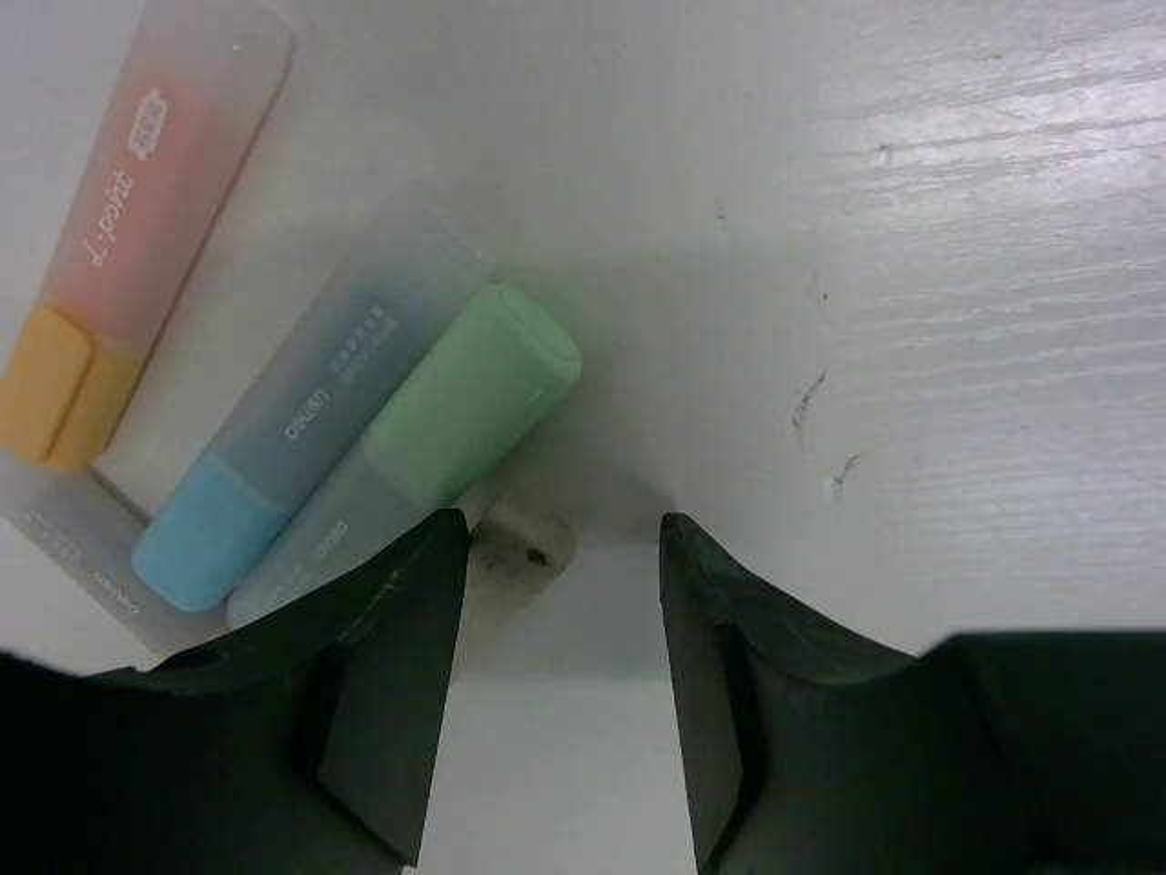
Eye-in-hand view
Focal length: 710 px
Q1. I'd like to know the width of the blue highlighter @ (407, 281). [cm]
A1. Best guess: 2 cm.

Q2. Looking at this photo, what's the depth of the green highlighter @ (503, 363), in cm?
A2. I'd say 13 cm.

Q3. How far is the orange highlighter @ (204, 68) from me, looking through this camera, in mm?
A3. Roughly 124 mm.

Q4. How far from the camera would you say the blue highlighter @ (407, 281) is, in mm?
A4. Depth: 131 mm.

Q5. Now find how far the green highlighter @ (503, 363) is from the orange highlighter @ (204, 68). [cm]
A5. I get 7 cm.

